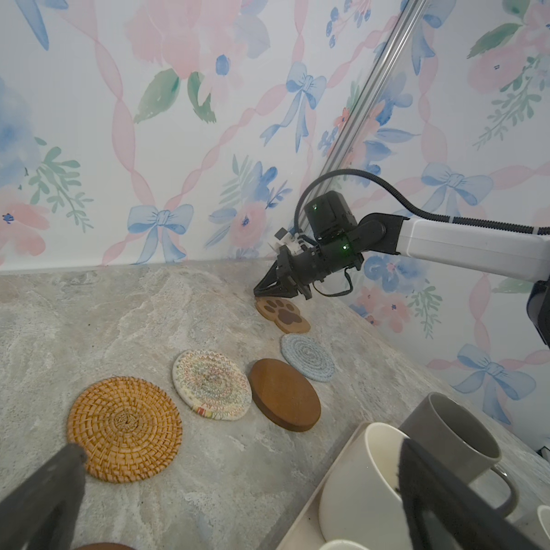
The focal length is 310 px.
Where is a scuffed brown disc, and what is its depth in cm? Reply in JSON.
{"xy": [284, 396], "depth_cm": 41.6}
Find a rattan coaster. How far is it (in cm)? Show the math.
Location: (125, 422)
Opposite edges: (97, 383), (154, 475)
Span in pixels = sqrt((154 - 97)**2 + (475 - 383)**2) = 108 px
True span ~ 10.4 cm
Depth = focal length * true span / span in pixels = 310 * 10.4 / 108 = 29.9 cm
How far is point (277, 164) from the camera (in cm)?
73.5
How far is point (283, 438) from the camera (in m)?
0.37
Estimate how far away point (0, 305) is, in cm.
35.1
